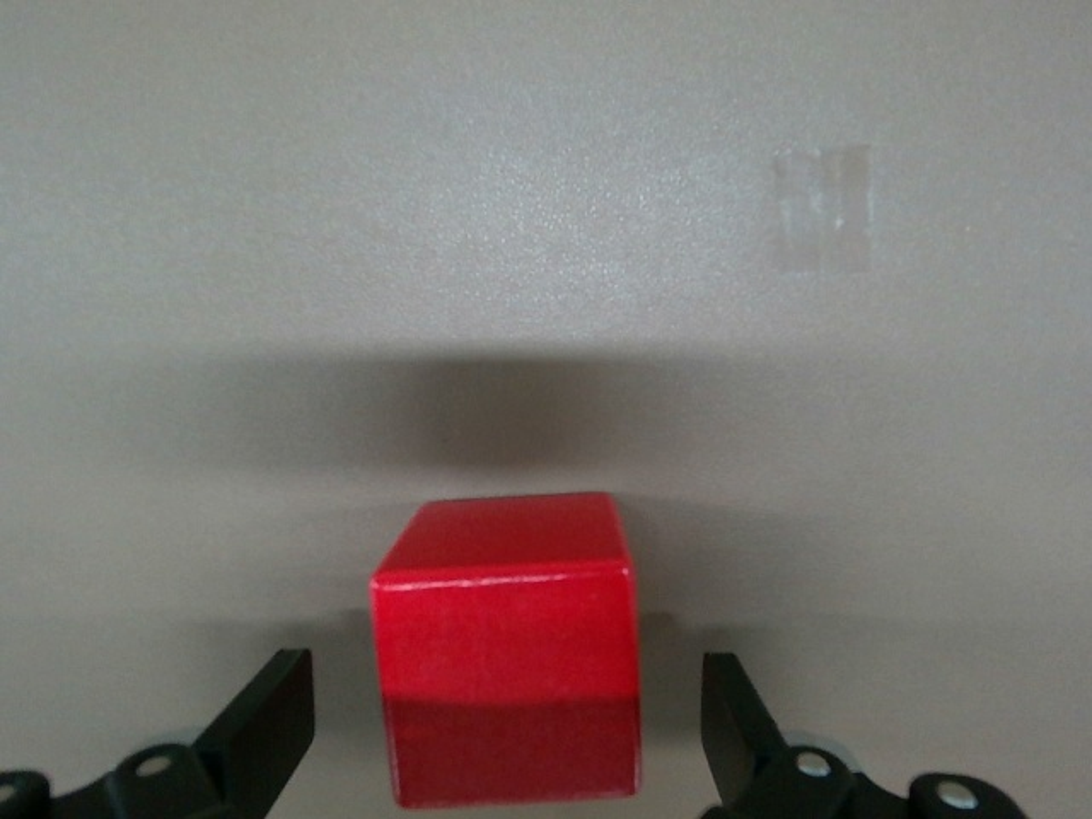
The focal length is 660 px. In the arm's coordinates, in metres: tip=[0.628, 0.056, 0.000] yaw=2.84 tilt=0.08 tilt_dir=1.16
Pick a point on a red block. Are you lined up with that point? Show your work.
Red block: at (507, 645)
Where the gripper would land: (510, 666)
Gap right in the image ≈ 0.003 m
Gap up in the image ≈ 0.025 m
Image right, in the arm's axes = (cos(yaw), sin(yaw)) = (cos(2.84), sin(2.84)) = (-0.955, 0.297)
Image up, in the arm's axes = (-sin(yaw), cos(yaw)) = (-0.297, -0.955)
Move = gap right × image right + gap up × image up = 0.003 × (-0.955, 0.297) + 0.025 × (-0.297, -0.955) = (-0.010, -0.023) m
Target = tip + move = (0.628, 0.056) + (-0.010, -0.023) = (0.618, 0.033) m
Distance to move = √((-0.010)² + (-0.023)²) = 0.025 m
Lined up (within 0.02 m)? 0.025 ≥ 0.02, so no
